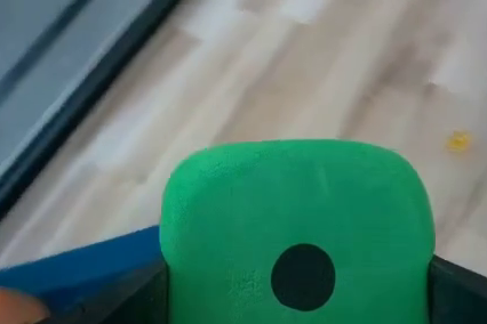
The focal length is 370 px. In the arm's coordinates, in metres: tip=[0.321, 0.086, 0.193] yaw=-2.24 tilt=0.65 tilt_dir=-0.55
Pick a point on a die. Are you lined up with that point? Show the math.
Die: at (297, 269)
Where the gripper would land, going straight down: (299, 268)
Error right in the picture ~ -0.001 m
Error up in the picture ~ -0.002 m
Picture right, in the arm's axes = (cos(yaw), sin(yaw)) = (cos(-2.24), sin(-2.24)) = (-0.620, -0.784)
Picture up, in the arm's axes = (-sin(yaw), cos(yaw)) = (0.784, -0.620)
Move = error right * picture right + error up * picture up = -0.001 * (-0.620, -0.784) + (-0.002) * (0.784, -0.620) = (-0.001, 0.002) m
Goal = tip + move = (0.321, 0.086) + (-0.001, 0.002) = (0.320, 0.088) m
Length of the move = sqrt((-0.001)**2 + 0.002**2) = 0.002 m
Lined up (within 0.02 m)? 0.002 < 0.02, so yes
